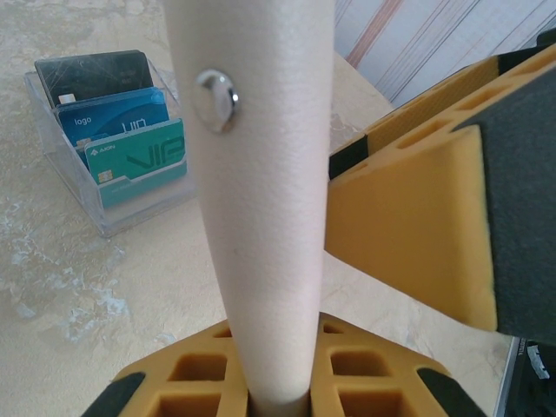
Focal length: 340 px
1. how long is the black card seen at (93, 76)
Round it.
9 centimeters
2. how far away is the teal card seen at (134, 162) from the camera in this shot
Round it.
28 centimeters
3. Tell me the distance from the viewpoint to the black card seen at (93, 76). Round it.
27 centimeters
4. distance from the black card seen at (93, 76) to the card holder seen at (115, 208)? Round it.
11 centimeters
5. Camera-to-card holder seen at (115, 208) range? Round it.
27 centimeters
